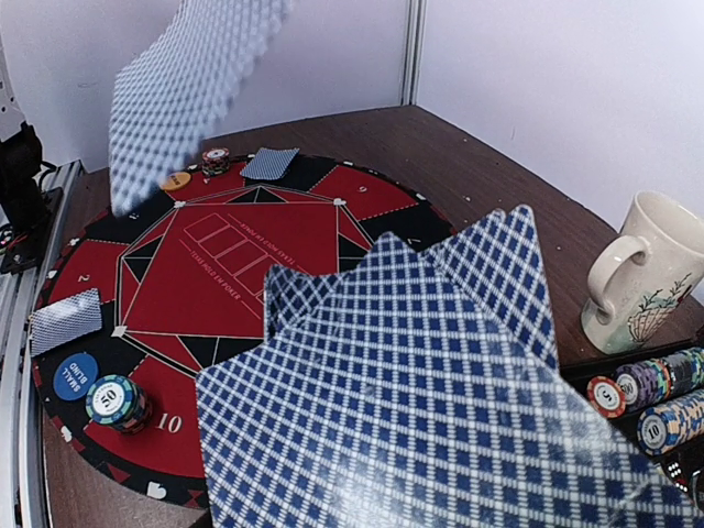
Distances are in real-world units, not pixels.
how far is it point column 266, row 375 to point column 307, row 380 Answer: 10 millimetres
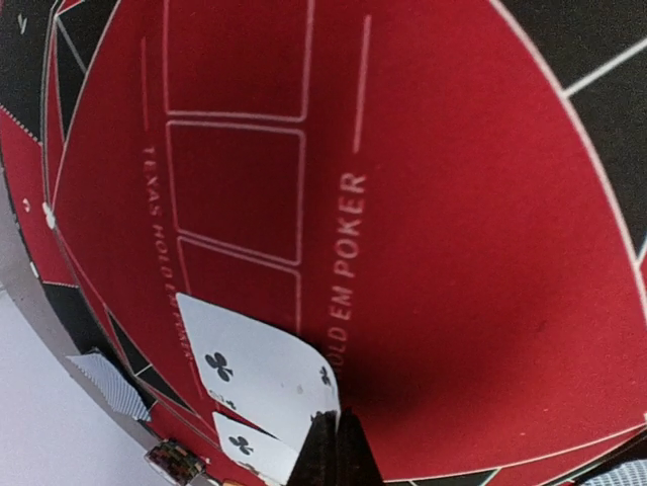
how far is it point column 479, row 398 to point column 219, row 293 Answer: 87 millimetres
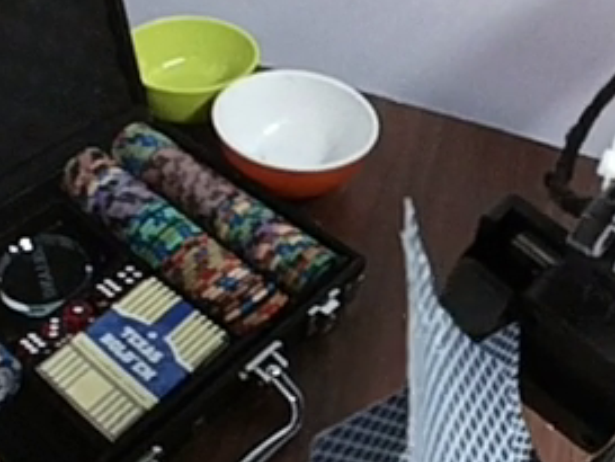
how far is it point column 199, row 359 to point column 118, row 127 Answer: 201 millimetres
